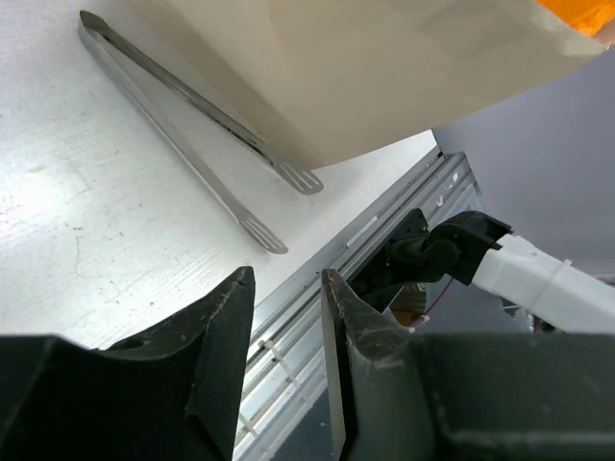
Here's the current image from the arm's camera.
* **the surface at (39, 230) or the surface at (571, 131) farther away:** the surface at (571, 131)
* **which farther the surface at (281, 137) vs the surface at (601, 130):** the surface at (601, 130)
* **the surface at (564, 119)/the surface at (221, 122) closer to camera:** the surface at (221, 122)
